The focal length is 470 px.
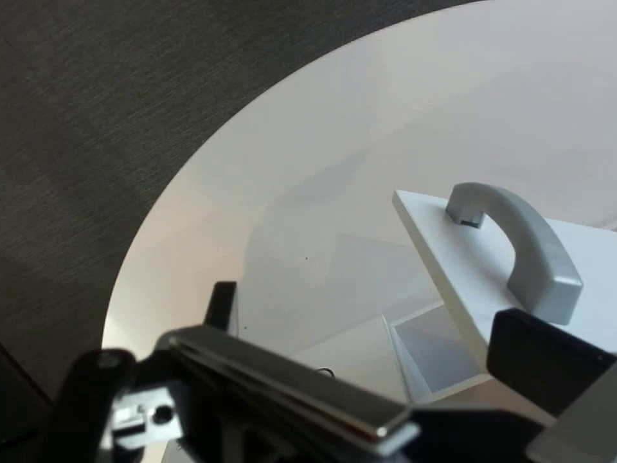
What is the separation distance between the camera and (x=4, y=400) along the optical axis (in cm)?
152.3

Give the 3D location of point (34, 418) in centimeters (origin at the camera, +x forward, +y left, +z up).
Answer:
(154.9, 93.6, -64.1)

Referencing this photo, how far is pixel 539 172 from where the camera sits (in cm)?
48.1

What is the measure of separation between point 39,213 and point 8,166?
147 mm

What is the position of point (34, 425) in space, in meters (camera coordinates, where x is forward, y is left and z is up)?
(1.560, 0.942, -0.668)

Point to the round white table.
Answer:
[326, 161]

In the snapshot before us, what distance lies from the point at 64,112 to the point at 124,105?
0.525 feet

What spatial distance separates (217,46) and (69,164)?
503 mm

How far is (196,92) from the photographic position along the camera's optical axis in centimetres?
113.1

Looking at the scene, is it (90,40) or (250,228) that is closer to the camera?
(250,228)

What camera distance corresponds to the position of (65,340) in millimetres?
1424

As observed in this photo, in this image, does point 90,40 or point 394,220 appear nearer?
point 394,220

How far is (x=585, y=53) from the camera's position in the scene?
44.2cm

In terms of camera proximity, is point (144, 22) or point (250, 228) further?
point (144, 22)

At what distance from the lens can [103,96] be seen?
1.137 metres

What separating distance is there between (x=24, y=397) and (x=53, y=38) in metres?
1.152

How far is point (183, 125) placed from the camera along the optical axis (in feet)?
3.811

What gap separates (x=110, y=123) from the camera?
1.163 m
